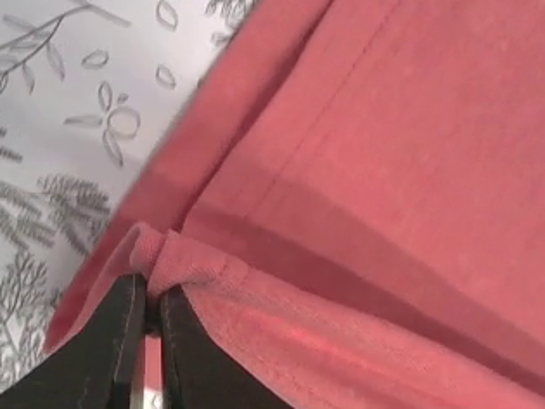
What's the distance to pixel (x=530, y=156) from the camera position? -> approximately 20.0 centimetres
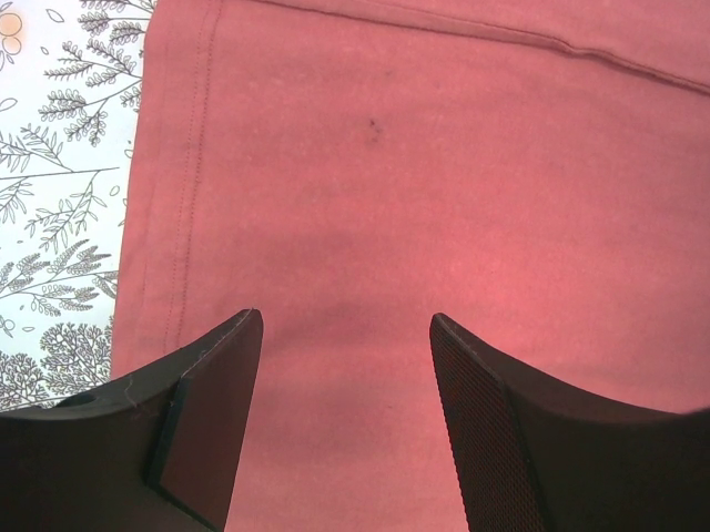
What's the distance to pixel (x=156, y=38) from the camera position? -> approximately 20.9 centimetres
